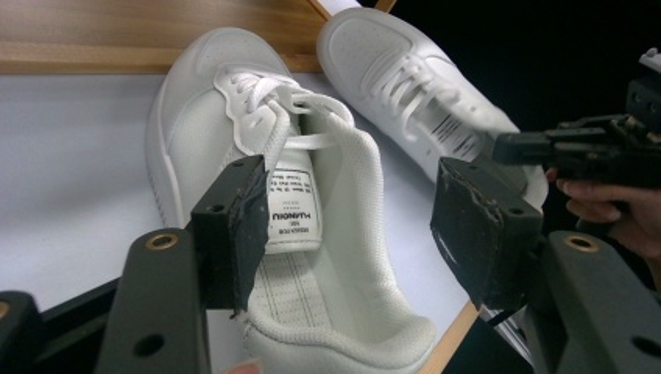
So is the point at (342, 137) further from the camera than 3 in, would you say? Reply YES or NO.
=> YES.
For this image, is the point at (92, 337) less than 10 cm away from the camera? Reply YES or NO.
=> YES.
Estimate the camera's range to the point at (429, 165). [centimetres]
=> The point at (429, 165) sits about 33.9 cm away.
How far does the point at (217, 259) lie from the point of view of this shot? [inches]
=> The depth is 3.1 in.
